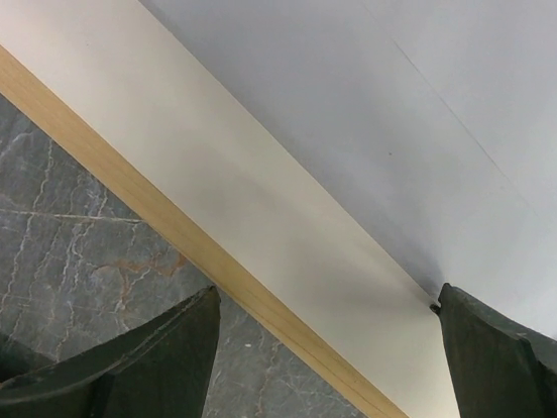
Question: If we only count the gripper's forward direction, how far is the white strip located at x=95, y=47 from the fingertips?
[A] 3 centimetres
[B] 5 centimetres
Answer: [B]

Question: To center the gripper on the white strip located at x=95, y=47, go left or right?
[A] right
[B] left
Answer: [B]

